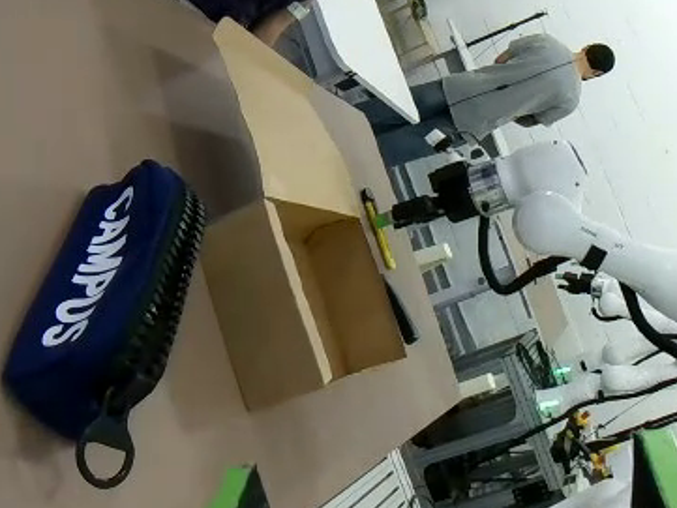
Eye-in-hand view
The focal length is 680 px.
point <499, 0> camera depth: 166.1 inches
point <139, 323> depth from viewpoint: 15.3 inches
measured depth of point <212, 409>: 22.8 inches
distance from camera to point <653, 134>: 149.5 inches
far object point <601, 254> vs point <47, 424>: Point <601, 254>
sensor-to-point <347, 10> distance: 61.0 inches
